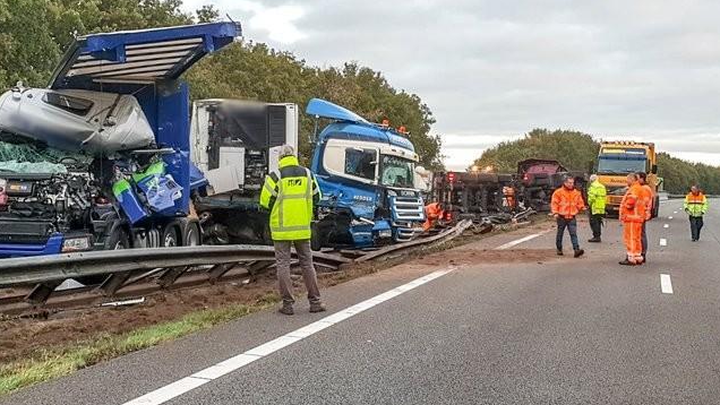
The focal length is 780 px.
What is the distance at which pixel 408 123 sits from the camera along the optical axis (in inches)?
2419

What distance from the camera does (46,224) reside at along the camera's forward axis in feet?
29.9

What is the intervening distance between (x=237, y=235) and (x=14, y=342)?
9581 mm

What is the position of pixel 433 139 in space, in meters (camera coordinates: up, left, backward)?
(5.57, -6.47, -68.81)

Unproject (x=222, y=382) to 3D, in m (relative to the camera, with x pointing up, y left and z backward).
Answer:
(-1.20, 0.91, -5.16)

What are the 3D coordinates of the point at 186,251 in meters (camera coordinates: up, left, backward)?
(-0.56, 1.99, -8.90)

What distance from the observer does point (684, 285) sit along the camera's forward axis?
10796 mm

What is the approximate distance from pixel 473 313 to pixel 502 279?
2997 mm

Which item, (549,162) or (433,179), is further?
(549,162)

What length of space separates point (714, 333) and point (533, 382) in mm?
2920

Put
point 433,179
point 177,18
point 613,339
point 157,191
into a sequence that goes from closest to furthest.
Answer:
point 613,339, point 157,191, point 433,179, point 177,18

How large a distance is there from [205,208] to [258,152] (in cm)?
151

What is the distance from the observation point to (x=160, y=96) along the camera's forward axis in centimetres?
1175

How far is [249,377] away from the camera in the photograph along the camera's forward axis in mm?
5324

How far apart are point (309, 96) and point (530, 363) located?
4071 centimetres

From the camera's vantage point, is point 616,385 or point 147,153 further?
point 147,153

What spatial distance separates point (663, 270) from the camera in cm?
1262

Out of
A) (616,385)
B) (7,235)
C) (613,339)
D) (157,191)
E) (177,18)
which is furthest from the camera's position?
(177,18)

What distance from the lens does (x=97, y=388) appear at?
4.97 m

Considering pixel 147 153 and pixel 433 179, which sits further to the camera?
pixel 433 179

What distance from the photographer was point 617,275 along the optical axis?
38.5 ft

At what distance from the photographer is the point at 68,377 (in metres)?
5.25

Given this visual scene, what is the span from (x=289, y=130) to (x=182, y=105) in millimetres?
3567
